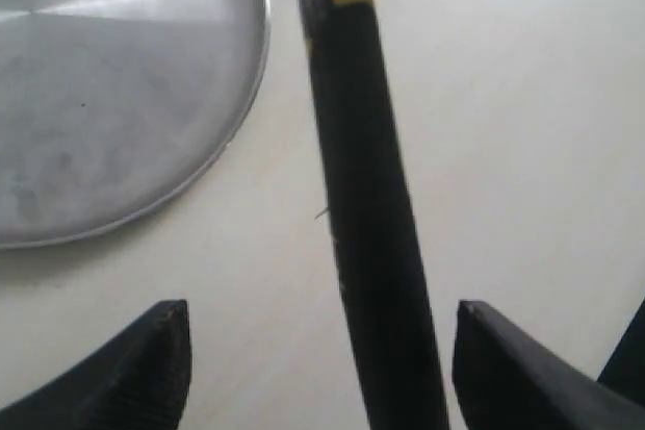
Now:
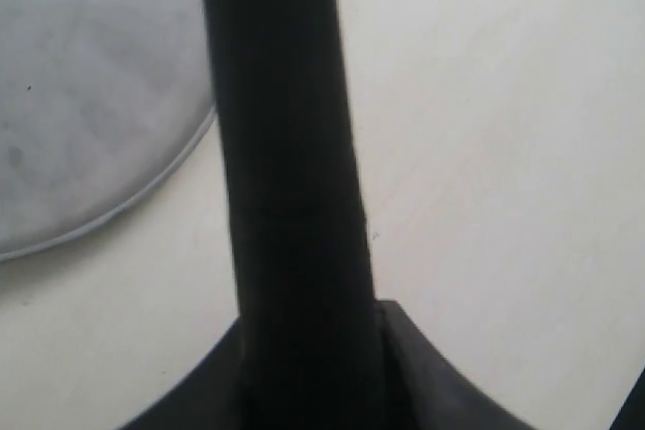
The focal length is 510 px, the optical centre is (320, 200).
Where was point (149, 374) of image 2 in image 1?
hidden
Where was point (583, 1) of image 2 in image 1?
[547, 67]
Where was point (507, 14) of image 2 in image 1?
[483, 73]
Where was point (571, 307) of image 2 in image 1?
[533, 328]
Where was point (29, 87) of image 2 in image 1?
[82, 104]
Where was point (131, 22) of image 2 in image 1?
[172, 58]
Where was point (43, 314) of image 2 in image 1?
[72, 297]
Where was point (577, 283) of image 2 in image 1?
[539, 307]
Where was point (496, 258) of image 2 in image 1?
[468, 279]
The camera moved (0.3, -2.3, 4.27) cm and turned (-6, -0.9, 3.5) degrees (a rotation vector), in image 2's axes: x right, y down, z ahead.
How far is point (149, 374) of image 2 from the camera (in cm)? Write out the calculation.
In image 1: hidden, so can't triangulate
Estimated depth ≈ 25.1 cm
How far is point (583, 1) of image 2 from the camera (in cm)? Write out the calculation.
In image 1: (547, 67)
Lens distortion: small
With the camera's turn undone = (547, 67) rotated by (6, 0.9, -3.5) degrees = (554, -8)
Shift in x = 554 - 583 = -29 px
Pixels from centre = 554 - 320 = 234 px
Depth = (focal length * move right - pixels from centre * move ahead) / shift = (510 * 0.3 - 234 * 4.27) / (-29) = (153 - 999.18) / (-29) = -846.18 / (-29) = 29.2 cm
